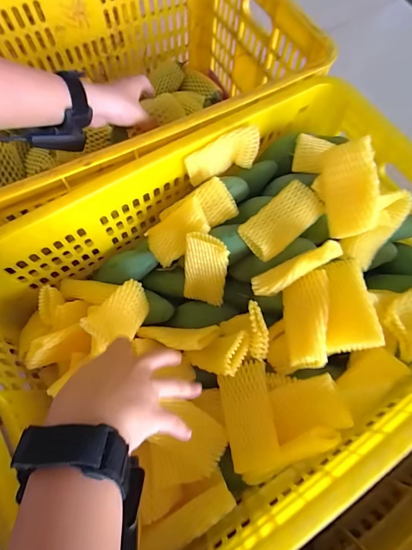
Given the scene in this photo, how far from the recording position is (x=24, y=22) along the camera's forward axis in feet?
1.82

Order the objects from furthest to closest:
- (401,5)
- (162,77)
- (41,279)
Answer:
(401,5) > (162,77) > (41,279)

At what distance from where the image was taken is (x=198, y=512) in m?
0.32

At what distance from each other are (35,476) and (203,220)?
1.010 feet

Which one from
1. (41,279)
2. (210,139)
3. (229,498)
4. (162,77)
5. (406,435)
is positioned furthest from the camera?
(162,77)

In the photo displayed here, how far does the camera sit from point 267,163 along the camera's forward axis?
1.487 feet

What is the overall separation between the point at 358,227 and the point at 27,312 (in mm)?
476

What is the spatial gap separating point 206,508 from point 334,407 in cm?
17.0

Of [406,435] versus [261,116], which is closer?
[406,435]

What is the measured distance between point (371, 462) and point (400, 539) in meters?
0.15

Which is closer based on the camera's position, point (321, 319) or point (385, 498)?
point (321, 319)

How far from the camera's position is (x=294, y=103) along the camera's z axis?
1.432 ft

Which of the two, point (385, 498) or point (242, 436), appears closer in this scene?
point (242, 436)

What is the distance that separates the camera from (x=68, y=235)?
15.70 inches

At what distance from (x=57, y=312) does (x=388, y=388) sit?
1.399ft

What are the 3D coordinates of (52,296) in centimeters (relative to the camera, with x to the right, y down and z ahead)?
(-20.9, 2.9, 41.8)

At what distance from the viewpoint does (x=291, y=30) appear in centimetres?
50.3

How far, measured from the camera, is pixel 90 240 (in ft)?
1.45

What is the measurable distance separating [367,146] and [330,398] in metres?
0.28

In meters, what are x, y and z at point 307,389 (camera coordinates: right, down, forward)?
(0.110, 0.125, 0.336)

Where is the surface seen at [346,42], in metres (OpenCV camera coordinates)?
(0.558, -0.925, 1.222)

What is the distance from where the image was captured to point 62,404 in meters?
0.20

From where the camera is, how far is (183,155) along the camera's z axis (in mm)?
398
